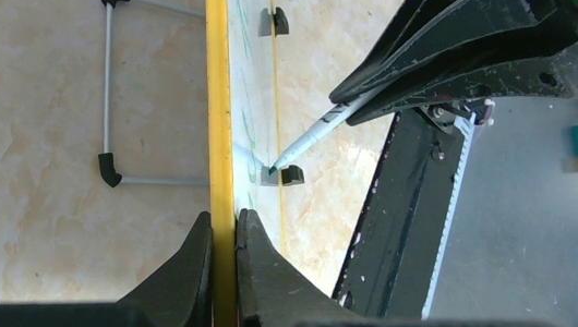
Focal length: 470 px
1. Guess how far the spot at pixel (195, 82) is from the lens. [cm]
Around 39.7 cm.
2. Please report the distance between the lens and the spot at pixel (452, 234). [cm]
Around 58.6 cm.
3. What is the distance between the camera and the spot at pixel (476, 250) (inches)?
Around 24.1 in.
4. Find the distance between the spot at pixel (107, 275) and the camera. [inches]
Around 12.7 in.
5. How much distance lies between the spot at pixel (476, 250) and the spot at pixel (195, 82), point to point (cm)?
Around 41.5 cm.
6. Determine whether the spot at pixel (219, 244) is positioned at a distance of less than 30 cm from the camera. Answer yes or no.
Yes.
